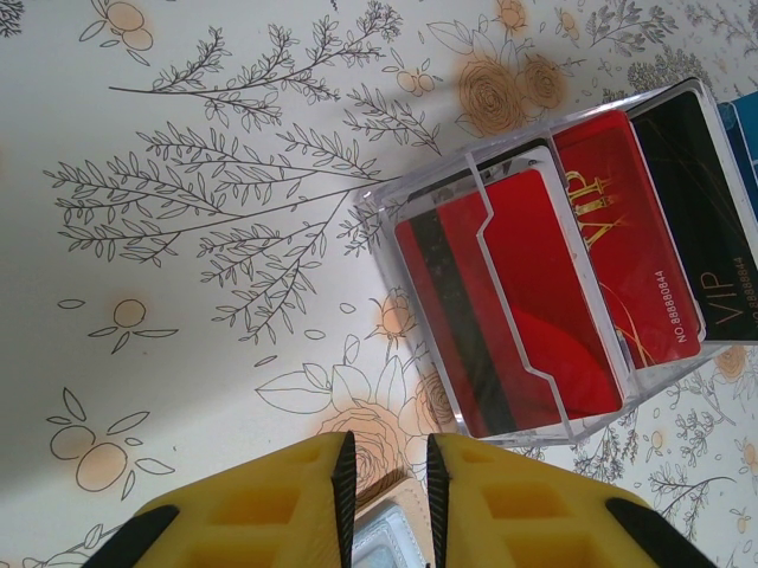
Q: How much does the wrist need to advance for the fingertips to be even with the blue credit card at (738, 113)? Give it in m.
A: approx. 0.096 meters
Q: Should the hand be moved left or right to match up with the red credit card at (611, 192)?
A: right
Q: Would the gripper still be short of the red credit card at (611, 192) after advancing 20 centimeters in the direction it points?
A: no
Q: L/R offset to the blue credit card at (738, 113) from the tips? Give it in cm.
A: 11.9 centimeters to the right
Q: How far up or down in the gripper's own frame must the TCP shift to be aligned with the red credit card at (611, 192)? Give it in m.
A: 0.030 meters up
